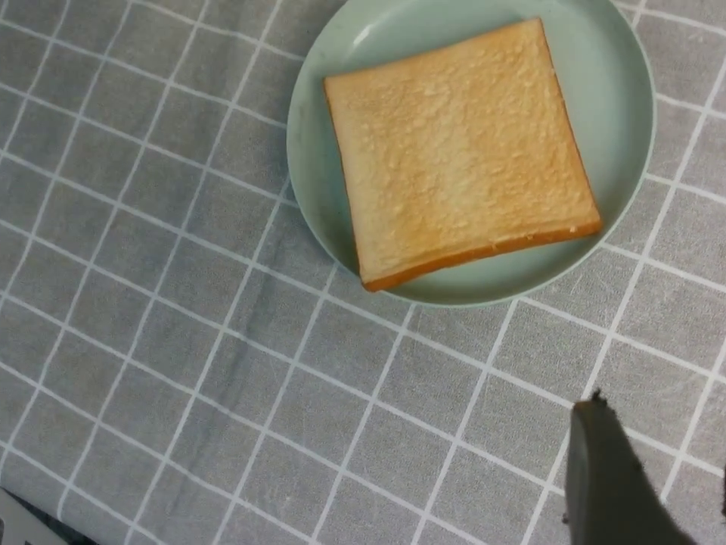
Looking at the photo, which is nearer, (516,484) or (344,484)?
(516,484)

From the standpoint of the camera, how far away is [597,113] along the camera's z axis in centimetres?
33.9

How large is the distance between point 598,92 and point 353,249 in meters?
0.147

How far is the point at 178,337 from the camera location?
1.307 ft

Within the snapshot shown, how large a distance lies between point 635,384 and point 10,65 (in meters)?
0.432

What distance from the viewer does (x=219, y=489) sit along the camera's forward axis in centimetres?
37.6

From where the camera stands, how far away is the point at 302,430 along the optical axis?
367 millimetres

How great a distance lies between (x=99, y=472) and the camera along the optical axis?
1.313ft

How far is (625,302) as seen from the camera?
0.325m

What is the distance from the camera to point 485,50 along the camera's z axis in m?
0.328

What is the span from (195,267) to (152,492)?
0.127m

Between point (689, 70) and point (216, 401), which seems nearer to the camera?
point (689, 70)

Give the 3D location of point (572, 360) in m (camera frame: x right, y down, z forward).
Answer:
(0.102, 0.043, 0.329)

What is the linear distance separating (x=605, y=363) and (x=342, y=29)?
0.738 feet

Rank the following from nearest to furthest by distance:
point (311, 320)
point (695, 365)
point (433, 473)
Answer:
point (695, 365) → point (433, 473) → point (311, 320)

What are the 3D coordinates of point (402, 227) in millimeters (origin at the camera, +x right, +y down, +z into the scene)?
(19, -21, 320)

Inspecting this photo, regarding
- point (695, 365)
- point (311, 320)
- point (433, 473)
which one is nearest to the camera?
point (695, 365)

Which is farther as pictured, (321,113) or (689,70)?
(321,113)

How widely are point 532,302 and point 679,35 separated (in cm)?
15.1

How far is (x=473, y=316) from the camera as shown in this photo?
0.347 meters

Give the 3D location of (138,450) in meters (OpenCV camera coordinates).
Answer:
(-0.127, 0.100, 0.395)

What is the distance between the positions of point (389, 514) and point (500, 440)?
68 millimetres

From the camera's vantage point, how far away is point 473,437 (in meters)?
0.338
